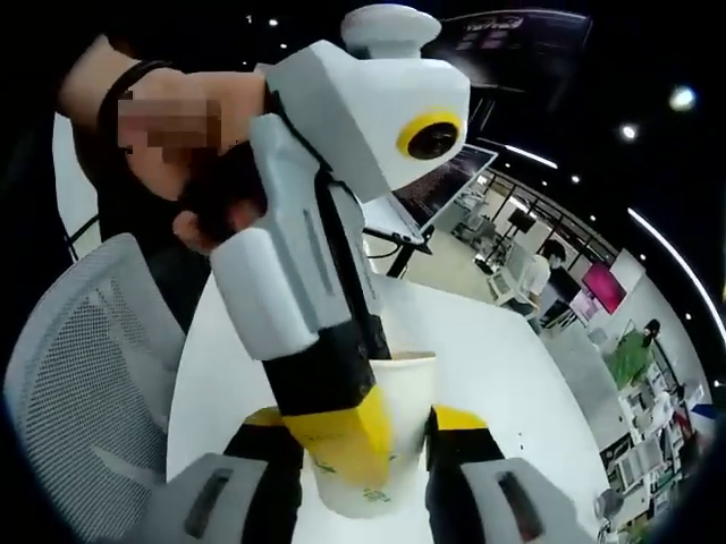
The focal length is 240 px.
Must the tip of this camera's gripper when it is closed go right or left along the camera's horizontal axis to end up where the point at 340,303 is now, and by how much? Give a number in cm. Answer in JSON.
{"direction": "left", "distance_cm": 1.8}

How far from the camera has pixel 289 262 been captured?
5.2cm

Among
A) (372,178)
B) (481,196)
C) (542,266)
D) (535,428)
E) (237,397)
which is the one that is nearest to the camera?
(372,178)

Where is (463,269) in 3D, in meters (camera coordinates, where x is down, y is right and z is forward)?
(-0.341, 1.587, 3.568)

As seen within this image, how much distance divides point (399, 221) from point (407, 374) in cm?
47.0

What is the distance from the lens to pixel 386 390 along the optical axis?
82 millimetres

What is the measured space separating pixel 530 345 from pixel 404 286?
61.0cm

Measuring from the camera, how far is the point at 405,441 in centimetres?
7.5

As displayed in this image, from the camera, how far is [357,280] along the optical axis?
0.098 m

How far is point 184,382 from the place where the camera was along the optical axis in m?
0.215

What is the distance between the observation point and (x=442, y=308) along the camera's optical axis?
640 mm

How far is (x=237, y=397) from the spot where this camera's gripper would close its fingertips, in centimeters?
21.4

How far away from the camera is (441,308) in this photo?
0.638 m

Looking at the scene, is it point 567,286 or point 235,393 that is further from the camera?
point 567,286

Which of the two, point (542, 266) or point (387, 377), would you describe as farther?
point (542, 266)

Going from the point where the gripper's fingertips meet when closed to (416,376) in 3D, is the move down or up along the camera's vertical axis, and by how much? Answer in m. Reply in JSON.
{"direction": "up", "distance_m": 0.024}

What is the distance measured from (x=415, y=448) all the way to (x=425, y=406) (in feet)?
0.060

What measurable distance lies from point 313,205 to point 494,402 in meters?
0.542

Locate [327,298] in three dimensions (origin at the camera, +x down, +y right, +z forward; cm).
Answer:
(0.2, -1.0, 6.1)

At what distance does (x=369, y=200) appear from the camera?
0.393 feet

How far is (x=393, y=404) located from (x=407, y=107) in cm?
10.4

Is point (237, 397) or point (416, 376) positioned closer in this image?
point (416, 376)

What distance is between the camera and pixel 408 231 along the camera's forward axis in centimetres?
47.3

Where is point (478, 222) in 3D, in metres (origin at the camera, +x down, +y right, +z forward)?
(-1.574, 2.645, 4.920)

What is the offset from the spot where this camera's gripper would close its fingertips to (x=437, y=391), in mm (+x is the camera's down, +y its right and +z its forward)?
(128, 122, 264)

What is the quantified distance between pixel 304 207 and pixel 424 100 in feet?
0.180

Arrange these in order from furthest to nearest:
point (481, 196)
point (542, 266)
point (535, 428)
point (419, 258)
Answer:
point (481, 196) → point (419, 258) → point (542, 266) → point (535, 428)
